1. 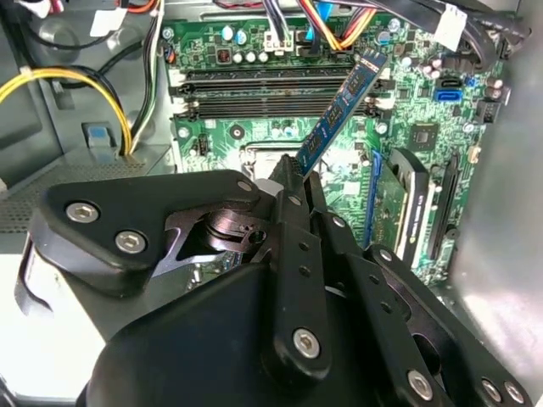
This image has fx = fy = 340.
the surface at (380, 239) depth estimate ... 265 mm.
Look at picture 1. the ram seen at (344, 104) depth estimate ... 151 mm.
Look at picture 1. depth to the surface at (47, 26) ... 246 mm.
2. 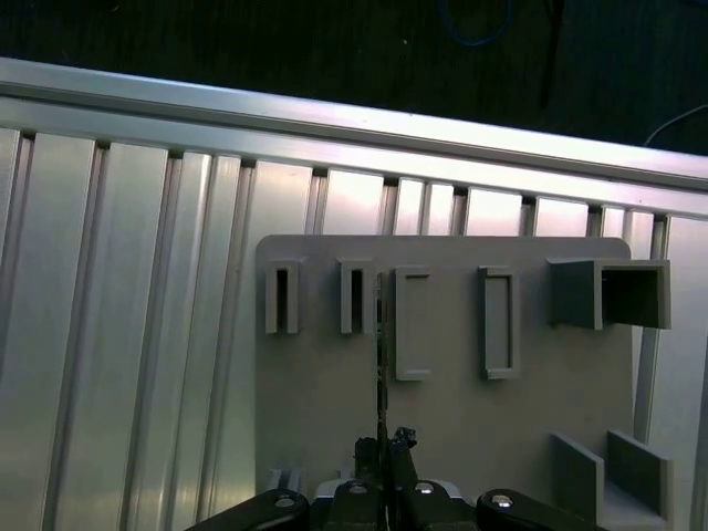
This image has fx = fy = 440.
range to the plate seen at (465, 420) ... 235 mm.
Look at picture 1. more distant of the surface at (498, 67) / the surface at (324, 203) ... The surface at (498, 67).
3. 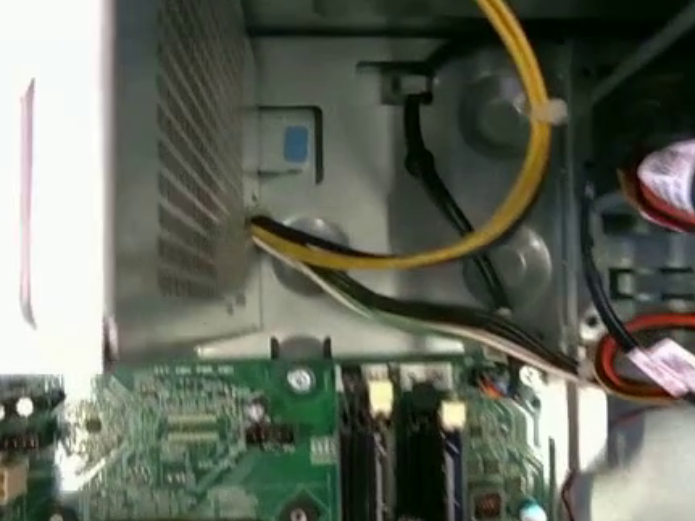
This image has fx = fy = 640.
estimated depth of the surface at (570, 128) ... 219 mm.
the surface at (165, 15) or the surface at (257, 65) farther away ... The surface at (257, 65).
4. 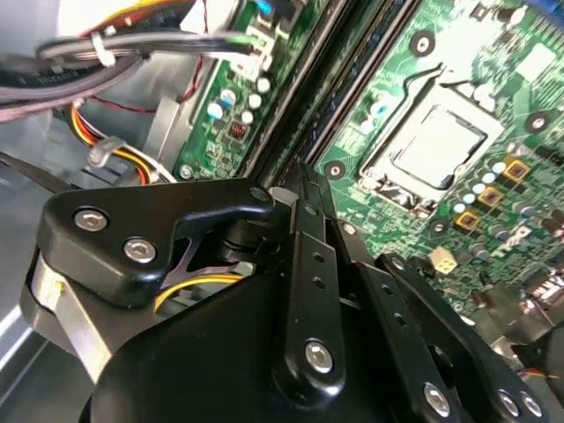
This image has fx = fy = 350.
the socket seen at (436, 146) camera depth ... 183 mm.
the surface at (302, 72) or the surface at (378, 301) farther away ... The surface at (302, 72).
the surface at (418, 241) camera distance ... 220 mm.
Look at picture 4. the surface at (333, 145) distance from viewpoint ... 191 mm.
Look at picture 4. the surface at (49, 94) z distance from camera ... 124 mm.
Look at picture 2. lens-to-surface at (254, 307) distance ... 235 mm.
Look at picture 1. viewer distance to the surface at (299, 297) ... 77 mm.
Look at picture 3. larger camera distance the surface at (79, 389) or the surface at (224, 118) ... The surface at (79, 389).
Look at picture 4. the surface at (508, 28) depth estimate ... 157 mm.
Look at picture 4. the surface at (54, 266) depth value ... 72 mm.
